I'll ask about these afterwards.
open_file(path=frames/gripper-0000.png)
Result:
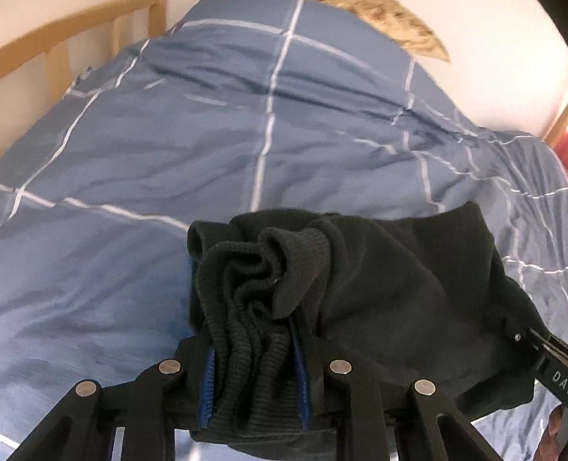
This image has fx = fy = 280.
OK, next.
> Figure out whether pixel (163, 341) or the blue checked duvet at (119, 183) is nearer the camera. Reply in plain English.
That's pixel (163, 341).
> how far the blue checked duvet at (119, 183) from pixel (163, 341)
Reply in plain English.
I'd say 20.7 cm.
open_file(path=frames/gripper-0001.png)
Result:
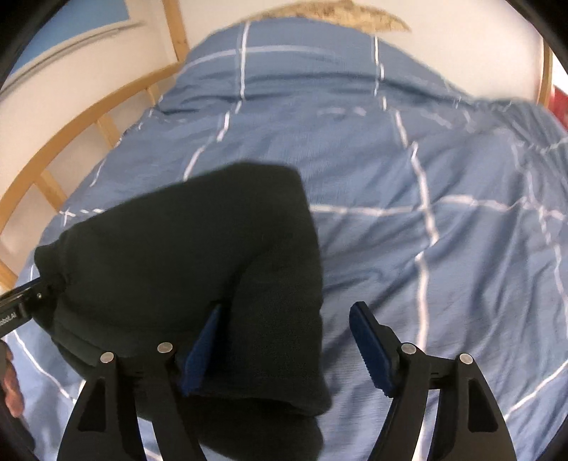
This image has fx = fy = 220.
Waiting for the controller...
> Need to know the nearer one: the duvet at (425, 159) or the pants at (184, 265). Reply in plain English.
The pants is nearer.
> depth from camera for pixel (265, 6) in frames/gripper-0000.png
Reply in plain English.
It's roughly 44.3 cm from the lens.
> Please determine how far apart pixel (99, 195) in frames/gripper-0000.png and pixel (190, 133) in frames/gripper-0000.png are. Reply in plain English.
It comes to 16.9 cm.
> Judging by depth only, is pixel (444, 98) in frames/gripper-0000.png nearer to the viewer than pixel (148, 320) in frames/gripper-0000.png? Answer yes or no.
No.
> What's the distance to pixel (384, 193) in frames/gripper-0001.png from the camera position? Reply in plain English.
Roughly 22.8 cm.
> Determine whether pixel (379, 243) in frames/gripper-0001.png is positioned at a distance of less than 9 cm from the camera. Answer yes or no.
No.
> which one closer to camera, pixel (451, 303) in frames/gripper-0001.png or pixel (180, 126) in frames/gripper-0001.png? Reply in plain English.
Pixel (451, 303) in frames/gripper-0001.png.
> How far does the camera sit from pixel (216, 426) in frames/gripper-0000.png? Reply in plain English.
I'd say 7.3 cm.
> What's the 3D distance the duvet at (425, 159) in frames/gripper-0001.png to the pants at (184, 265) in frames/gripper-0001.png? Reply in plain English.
30.3 cm or so.
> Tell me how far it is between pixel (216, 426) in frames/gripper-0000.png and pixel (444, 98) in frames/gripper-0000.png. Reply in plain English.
I get 98.2 cm.
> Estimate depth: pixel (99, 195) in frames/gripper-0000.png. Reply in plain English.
Roughly 29.5 cm from the viewpoint.
